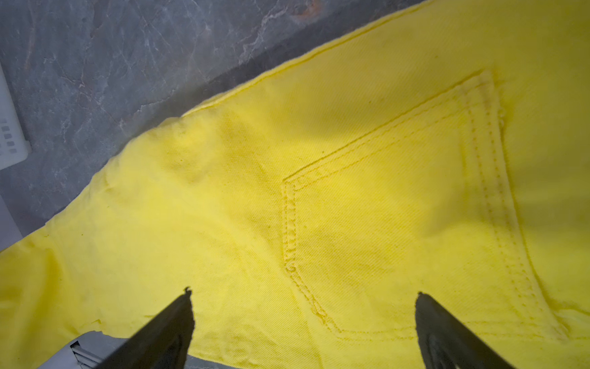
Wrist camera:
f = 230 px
**What is the distance between the camera and the stitched back pocket at pixel x=413, y=211? Give it in inches. Just the number.**
4.7

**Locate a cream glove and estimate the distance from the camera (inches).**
not in frame

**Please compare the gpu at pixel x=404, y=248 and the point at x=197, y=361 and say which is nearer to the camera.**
not in the image

**trousers visible?**
yes

